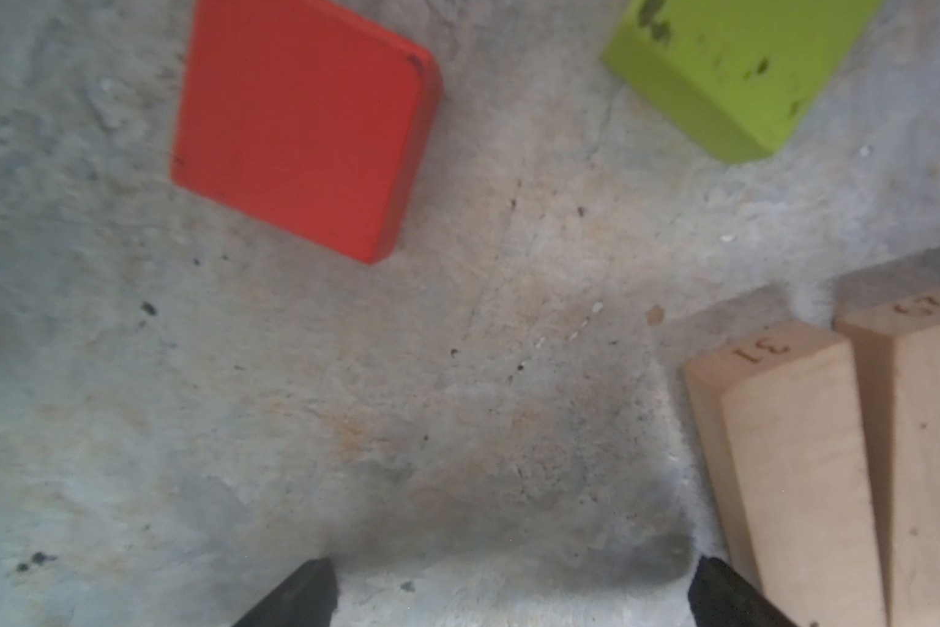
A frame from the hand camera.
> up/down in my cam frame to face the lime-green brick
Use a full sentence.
The gripper, to aim squarely at the lime-green brick, must move in the image up.
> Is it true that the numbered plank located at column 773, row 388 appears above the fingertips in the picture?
Yes.
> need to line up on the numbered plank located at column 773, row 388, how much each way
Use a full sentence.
The sideways and vertical offset from the gripper's axis to the numbered plank located at column 773, row 388 is 0.048 m right and 0.048 m up.
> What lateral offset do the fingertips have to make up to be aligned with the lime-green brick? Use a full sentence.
Seen from the wrist camera, the lime-green brick is offset from the fingertips by 0.032 m right.
